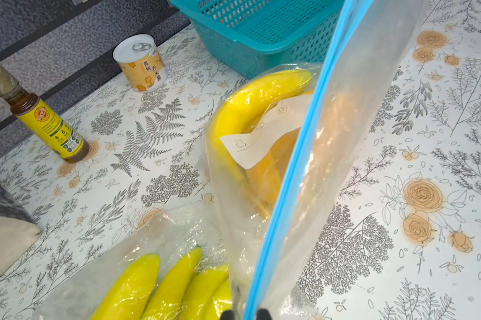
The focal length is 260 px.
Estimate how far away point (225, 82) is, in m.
0.46
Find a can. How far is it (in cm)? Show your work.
Location: (136, 56)
Edge pixels: (122, 70), (160, 55)
Span in pixels = sqrt((160 - 122)^2 + (70 - 55)^2) = 41 px
Real span ≈ 6.9 cm
Depth = focal length * real span / span in pixels = 260 * 6.9 / 41 = 43.8 cm
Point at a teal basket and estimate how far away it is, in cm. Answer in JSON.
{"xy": [261, 7], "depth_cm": 52.8}
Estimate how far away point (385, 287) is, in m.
0.25
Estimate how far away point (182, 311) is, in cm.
21.4
